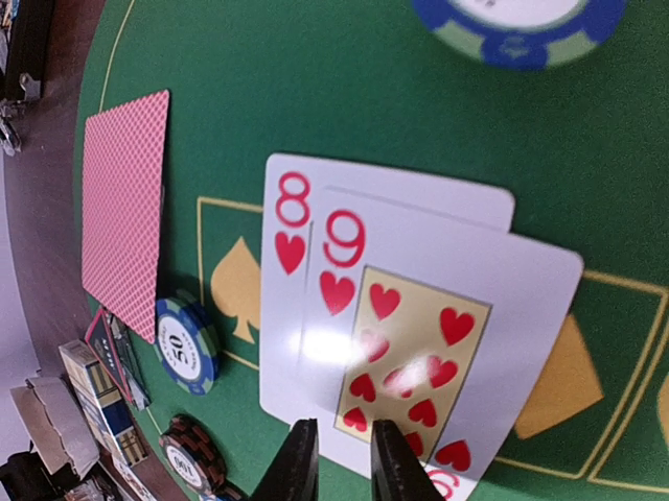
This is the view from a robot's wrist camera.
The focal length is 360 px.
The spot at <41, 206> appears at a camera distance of 22.9 cm.
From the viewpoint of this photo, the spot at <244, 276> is 10.7 cm away.
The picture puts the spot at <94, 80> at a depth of 14.1 cm.
